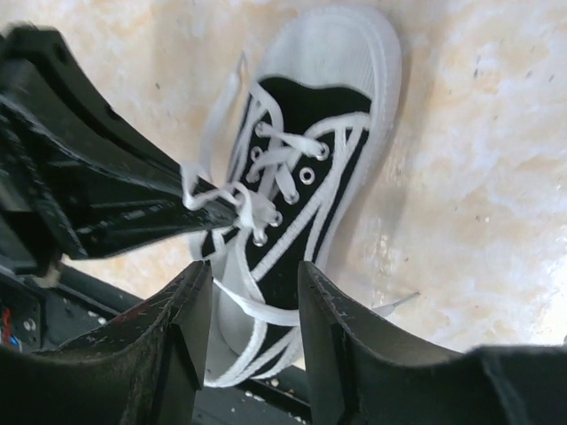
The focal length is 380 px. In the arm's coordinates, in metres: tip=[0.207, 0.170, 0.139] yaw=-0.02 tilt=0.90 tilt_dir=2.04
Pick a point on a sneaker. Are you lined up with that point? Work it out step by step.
Sneaker: at (318, 119)
Spot straight below the gripper: (328, 237)
Error right in the picture ≈ -0.006 m
Error up in the picture ≈ 0.066 m
Picture right, in the arm's axes = (cos(yaw), sin(yaw)) = (cos(-0.02), sin(-0.02)) = (1.000, -0.020)
Picture up, in the arm's axes = (-sin(yaw), cos(yaw)) = (0.020, 1.000)
Move = error right × picture right + error up × picture up = -0.006 × (1.000, -0.020) + 0.066 × (0.020, 1.000) = (-0.005, 0.066) m
Goal = tip + move = (0.207, 0.170) + (-0.005, 0.066) = (0.202, 0.236) m
Length of the move = √((-0.005)² + 0.066²) = 0.066 m
Lined up (within 0.02 m)? 0.066 ≥ 0.02, so no
